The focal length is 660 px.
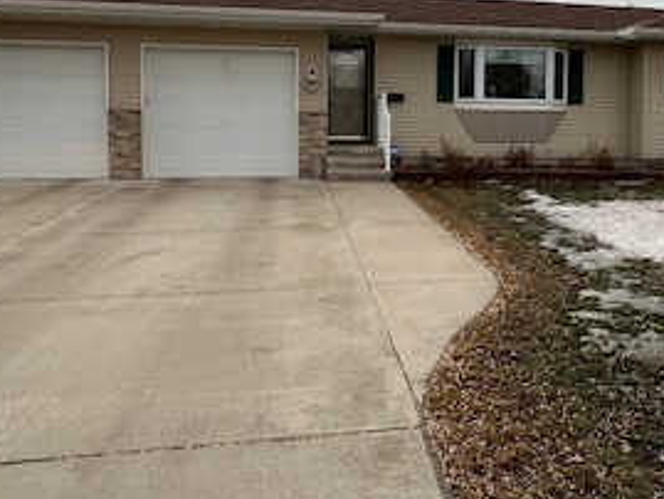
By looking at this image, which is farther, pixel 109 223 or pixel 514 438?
pixel 109 223

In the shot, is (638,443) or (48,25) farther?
(48,25)

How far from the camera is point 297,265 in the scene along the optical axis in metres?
5.64

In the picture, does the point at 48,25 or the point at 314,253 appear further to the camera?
the point at 48,25

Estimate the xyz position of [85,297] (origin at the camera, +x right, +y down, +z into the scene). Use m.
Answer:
(-1.67, 0.28, 4.93)

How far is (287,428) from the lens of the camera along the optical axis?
2969 mm

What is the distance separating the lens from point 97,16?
1024 cm

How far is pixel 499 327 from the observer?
158 inches

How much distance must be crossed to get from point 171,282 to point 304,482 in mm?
2951

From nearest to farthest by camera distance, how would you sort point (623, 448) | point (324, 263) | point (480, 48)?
1. point (623, 448)
2. point (324, 263)
3. point (480, 48)

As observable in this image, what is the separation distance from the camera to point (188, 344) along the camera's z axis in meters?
3.99

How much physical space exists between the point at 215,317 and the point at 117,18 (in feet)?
24.9

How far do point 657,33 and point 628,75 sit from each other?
132 cm

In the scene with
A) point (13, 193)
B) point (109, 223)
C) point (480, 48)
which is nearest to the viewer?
point (109, 223)

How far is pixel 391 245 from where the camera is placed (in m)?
6.29

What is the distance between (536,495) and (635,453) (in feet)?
1.70

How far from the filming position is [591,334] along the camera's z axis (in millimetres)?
3840

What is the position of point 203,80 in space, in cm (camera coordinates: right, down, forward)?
(-206, -284, 1091)

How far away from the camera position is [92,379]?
3.58 m

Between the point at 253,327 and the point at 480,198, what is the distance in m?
5.80

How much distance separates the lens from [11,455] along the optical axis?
289 centimetres

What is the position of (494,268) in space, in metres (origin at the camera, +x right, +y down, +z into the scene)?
(1.38, 0.13, 5.44)

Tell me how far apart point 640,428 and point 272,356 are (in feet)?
6.22
